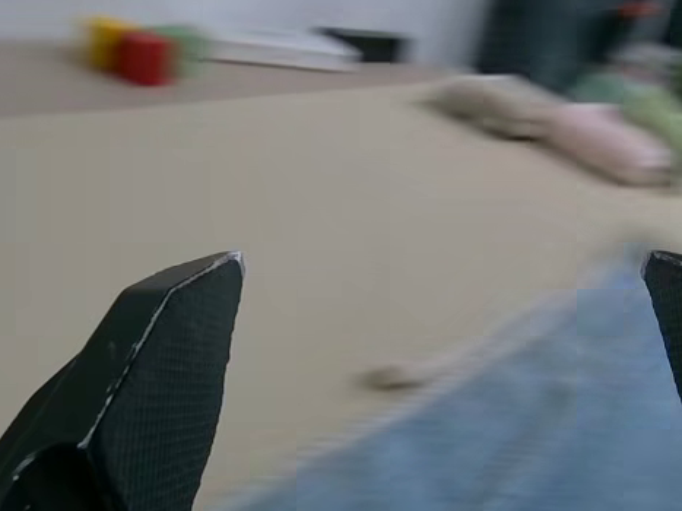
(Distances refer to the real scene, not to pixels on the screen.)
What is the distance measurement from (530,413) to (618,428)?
37 mm

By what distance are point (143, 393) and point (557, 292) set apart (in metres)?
0.28

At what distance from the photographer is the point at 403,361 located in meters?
0.23

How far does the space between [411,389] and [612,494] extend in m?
0.08

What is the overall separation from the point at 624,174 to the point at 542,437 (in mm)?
444

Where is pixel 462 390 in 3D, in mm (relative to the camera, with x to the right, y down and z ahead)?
(45, 51, 216)

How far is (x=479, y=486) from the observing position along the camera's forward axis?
17.9 cm

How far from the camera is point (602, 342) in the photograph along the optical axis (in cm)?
26.5

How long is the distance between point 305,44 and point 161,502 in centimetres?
69.3

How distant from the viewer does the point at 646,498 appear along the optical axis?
0.616ft

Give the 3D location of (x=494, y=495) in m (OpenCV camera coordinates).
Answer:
(0.047, 0.074, 0.176)

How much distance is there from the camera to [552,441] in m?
0.20

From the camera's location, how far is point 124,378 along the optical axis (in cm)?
6.5

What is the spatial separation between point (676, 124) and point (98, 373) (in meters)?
0.66

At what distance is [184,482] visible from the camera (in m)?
0.08

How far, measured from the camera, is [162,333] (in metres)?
0.07

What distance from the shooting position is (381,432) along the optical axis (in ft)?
0.64

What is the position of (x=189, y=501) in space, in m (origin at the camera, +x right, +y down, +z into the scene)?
(-0.020, 0.032, 0.079)
